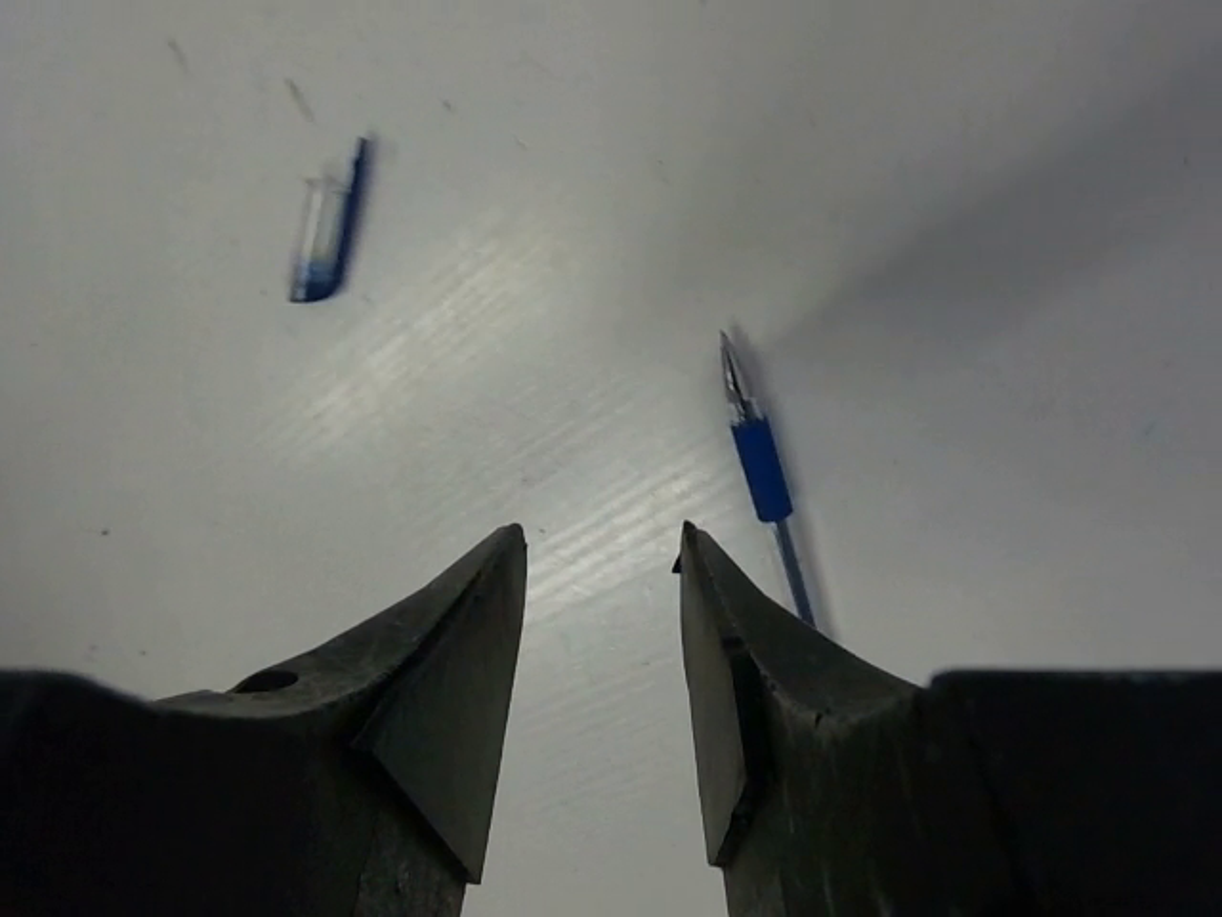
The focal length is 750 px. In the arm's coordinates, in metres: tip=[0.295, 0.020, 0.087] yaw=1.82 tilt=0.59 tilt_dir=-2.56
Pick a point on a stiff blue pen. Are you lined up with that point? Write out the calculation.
Stiff blue pen: pixel (749, 425)
Where the gripper would land: (665, 439)
Error right in the picture: about 0.024 m
Error up in the picture: about 0.006 m
Picture right, in the arm's axes = (cos(yaw), sin(yaw)) = (cos(1.82), sin(1.82)) = (-0.247, 0.969)
Picture up, in the arm's axes = (-sin(yaw), cos(yaw)) = (-0.969, -0.247)
Move = error right * picture right + error up * picture up = 0.024 * (-0.247, 0.969) + 0.006 * (-0.969, -0.247) = (-0.012, 0.022) m
Target = tip + move = (0.295, 0.020) + (-0.012, 0.022) = (0.283, 0.042) m
Distance to move = sqrt((-0.012)^2 + 0.022^2) = 0.025 m
Lined up (within 0.02 m)? 0.025 >= 0.02, so no
